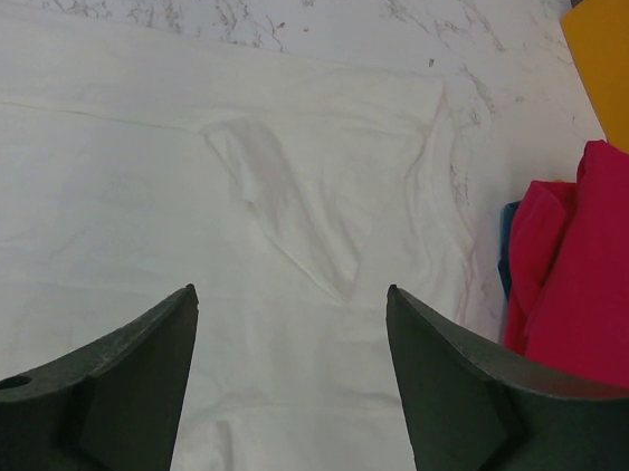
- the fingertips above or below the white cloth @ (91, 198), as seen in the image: below
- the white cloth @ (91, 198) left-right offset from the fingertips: left: 15.4 cm
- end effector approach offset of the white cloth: 15.9 cm
